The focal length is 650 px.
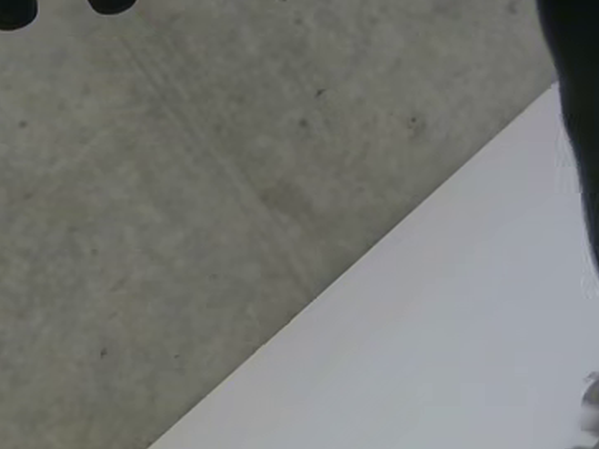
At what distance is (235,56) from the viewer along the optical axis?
66.2cm

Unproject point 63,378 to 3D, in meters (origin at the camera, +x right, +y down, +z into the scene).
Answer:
(-0.220, 0.145, 0.582)

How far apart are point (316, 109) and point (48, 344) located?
1.188ft

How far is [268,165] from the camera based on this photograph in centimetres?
67.3

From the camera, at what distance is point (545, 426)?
33.1 cm

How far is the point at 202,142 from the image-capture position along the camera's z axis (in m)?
0.645

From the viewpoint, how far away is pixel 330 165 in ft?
2.307

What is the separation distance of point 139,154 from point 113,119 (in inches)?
1.64

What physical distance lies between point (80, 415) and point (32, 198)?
208 millimetres

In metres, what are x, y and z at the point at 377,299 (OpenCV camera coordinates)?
(0.066, 0.066, 0.583)

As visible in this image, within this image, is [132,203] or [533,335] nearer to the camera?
[533,335]

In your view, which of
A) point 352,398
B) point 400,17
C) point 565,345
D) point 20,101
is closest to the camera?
point 565,345

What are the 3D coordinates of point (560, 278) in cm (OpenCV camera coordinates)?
(16.4, 3.4, 43.7)

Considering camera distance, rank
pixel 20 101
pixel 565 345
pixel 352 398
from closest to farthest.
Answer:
pixel 565 345
pixel 352 398
pixel 20 101

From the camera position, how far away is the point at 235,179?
65.8cm

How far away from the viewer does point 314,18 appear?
0.701 metres

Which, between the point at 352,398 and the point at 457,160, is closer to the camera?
the point at 352,398

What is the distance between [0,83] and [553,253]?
1.581 feet

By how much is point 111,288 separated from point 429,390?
0.323m

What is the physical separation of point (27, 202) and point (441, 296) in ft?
1.218

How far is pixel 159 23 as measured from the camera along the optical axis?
0.630m

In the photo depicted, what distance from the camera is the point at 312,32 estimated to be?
0.699 m

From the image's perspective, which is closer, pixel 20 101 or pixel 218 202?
pixel 20 101
